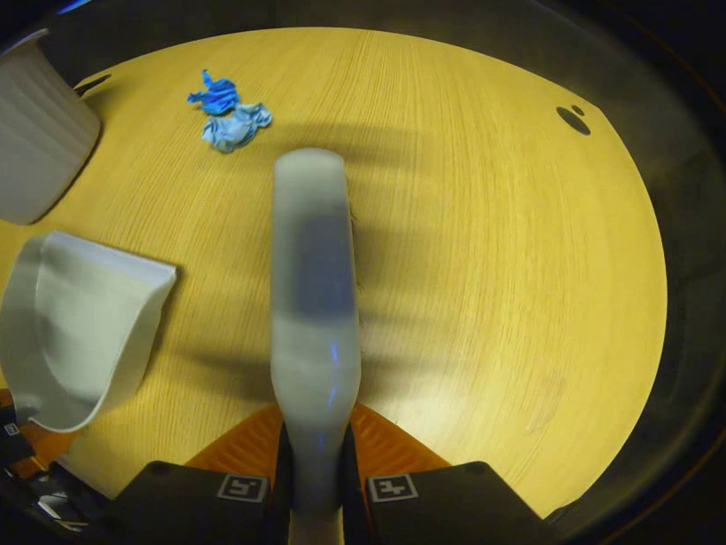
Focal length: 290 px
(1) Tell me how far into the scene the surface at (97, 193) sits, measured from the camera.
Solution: approx. 7.0 in
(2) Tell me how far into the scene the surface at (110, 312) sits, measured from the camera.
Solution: approx. 6.1 in
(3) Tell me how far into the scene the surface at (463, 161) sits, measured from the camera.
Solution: approx. 8.2 in
